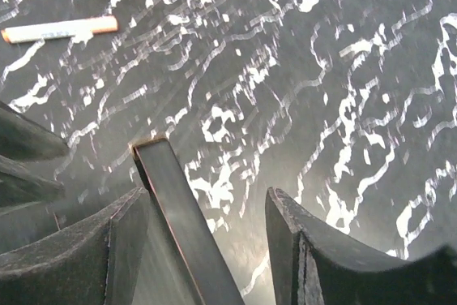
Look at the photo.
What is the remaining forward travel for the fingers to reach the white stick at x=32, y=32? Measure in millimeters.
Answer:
264 mm
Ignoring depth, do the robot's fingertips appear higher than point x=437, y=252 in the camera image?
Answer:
Yes
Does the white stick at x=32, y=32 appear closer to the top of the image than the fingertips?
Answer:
Yes
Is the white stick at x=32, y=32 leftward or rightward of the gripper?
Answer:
Left
